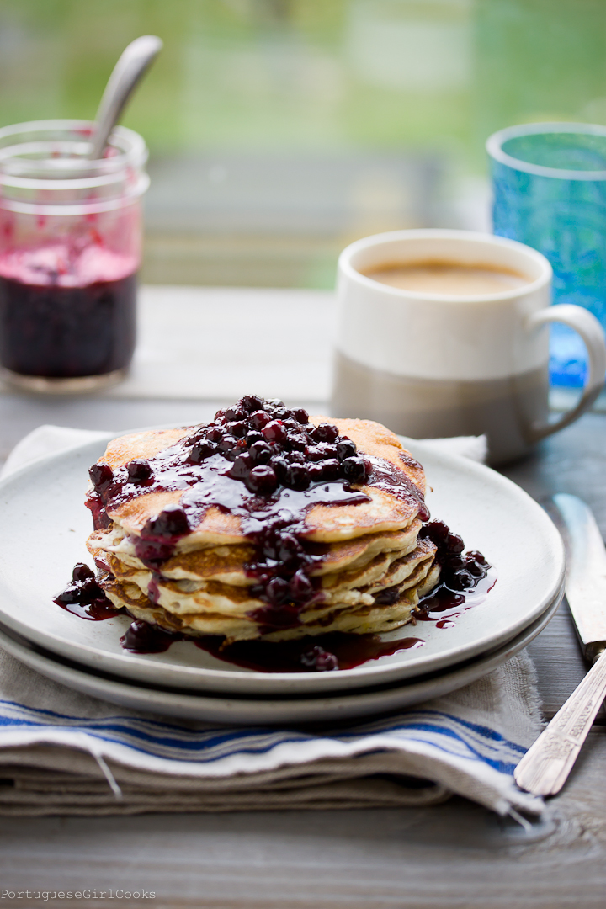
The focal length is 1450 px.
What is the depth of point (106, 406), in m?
0.70
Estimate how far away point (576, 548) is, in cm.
56.4
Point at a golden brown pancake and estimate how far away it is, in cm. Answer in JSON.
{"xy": [237, 560], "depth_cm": 47.0}
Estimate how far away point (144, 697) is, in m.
0.44
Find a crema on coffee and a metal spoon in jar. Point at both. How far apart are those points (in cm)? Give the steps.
Crema on coffee: at (448, 279), depth ≈ 67.1 cm
Metal spoon in jar: at (122, 88), depth ≈ 71.0 cm
Difference in the image plane ≈ 18.3 cm
Depth difference = 71.0 − 67.1 = 3.9 cm
Total distance = √(difference in the image plane² + depth difference²) = √(18.3² + 3.9²) = 18.7 cm
